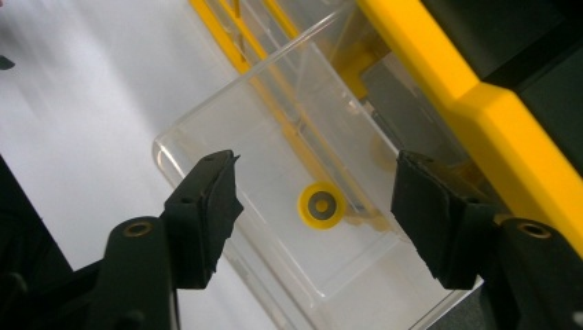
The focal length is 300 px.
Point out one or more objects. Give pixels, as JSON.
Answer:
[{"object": "ring", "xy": [321, 204]}, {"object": "drawer", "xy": [261, 158]}]

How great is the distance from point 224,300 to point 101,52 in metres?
0.37

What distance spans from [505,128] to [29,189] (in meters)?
0.49

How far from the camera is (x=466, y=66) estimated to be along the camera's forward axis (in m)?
0.11

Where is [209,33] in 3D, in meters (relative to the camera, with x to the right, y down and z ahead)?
(-0.116, -0.187, 0.425)

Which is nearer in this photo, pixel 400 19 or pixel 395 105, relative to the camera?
pixel 400 19

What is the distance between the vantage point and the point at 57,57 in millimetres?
399

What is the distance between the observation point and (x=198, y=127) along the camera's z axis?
12.6 cm

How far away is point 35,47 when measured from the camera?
1.304 feet

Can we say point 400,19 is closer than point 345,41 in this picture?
Yes

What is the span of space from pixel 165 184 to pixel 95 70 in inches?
7.25

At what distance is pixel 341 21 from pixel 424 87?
0.05 m

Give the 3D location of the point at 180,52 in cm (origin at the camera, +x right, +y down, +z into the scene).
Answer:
(-15.5, -15.7, 41.8)

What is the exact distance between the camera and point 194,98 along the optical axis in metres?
0.41

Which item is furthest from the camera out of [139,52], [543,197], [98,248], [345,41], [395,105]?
[139,52]

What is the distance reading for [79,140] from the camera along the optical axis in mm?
389

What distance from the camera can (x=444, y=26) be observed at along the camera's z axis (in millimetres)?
115

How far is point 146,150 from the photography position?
0.40 m
